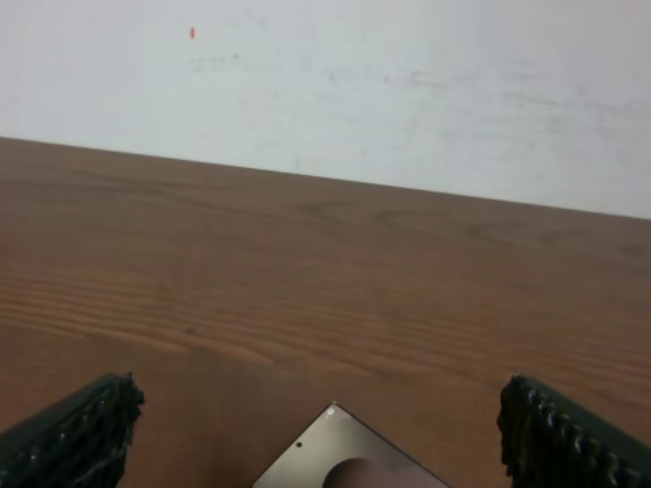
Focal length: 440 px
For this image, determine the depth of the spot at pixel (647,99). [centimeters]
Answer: 55.0
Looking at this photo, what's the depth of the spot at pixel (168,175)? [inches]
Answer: 22.9
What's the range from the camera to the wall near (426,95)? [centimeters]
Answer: 56.3
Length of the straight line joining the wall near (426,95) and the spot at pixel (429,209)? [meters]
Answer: 0.147
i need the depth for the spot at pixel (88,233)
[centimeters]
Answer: 44.5
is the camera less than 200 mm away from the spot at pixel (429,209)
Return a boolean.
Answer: false
